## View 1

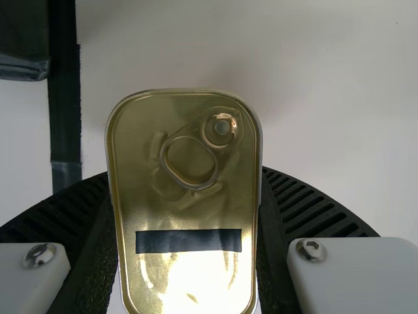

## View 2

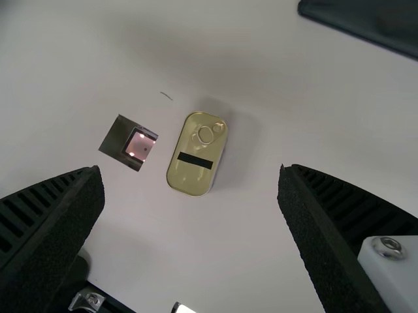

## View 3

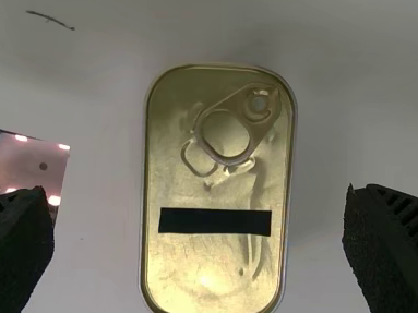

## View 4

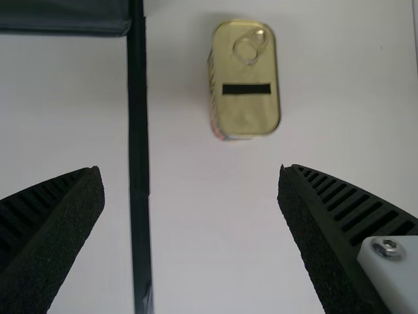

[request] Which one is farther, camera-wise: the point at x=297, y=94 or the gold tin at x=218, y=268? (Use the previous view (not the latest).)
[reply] the point at x=297, y=94
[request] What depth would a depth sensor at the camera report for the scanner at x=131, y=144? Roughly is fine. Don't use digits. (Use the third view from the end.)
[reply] three hundred sixty-five millimetres
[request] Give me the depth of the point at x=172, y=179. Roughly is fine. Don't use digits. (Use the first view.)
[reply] eighty-nine millimetres
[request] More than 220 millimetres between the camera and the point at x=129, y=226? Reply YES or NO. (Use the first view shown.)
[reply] NO
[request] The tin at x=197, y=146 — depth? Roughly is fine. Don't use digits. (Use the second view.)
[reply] three hundred three millimetres
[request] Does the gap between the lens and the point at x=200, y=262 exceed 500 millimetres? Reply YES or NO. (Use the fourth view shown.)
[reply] NO
